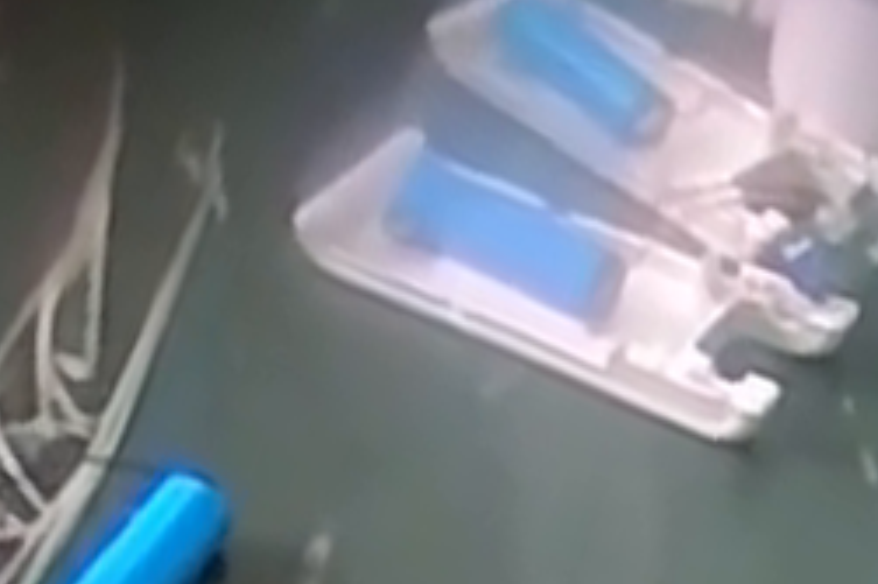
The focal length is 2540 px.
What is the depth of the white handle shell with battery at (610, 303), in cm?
49.2
